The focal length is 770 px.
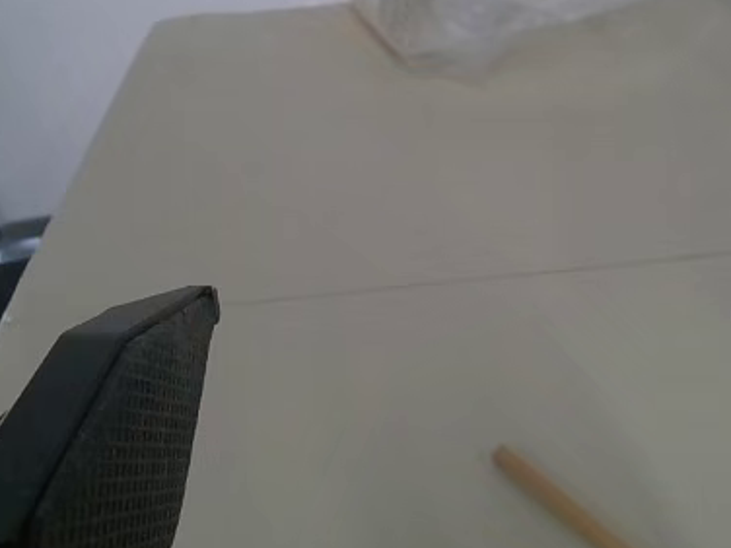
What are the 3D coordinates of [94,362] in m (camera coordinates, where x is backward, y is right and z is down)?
(-0.073, -0.025, 0.008)

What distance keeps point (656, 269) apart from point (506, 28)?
0.261 m

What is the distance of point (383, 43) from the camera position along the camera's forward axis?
2.044 feet

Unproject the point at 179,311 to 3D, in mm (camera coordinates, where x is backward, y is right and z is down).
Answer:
(-92, -22, 4)

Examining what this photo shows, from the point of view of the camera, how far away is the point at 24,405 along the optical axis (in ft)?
0.225

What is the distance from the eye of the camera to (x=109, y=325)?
0.268 ft

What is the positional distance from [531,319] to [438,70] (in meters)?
0.281

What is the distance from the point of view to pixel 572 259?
0.382 m

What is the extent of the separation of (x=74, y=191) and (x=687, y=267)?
1.220 ft

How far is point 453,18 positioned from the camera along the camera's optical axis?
21.33 inches

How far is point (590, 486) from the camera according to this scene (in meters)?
0.274

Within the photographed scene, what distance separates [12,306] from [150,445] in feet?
1.207

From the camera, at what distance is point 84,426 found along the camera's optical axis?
0.066 meters

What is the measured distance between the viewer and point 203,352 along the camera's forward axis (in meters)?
0.103

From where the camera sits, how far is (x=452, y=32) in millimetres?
545

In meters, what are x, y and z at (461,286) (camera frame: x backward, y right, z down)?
(-0.378, 0.048, 0.006)
